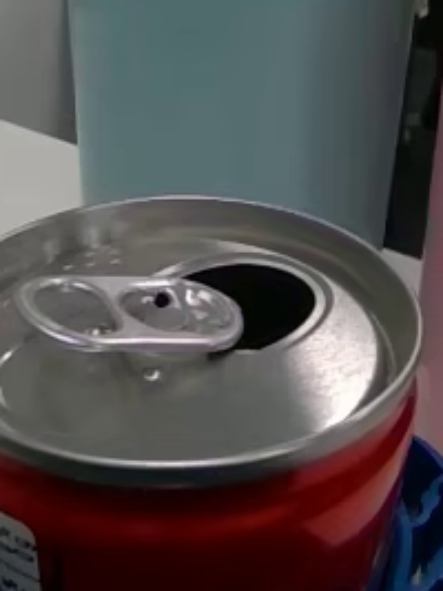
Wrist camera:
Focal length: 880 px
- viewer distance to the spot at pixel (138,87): 0.34 m
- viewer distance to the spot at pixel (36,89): 1.85 m
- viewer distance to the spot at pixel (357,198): 0.38 m
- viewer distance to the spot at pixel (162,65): 0.33 m
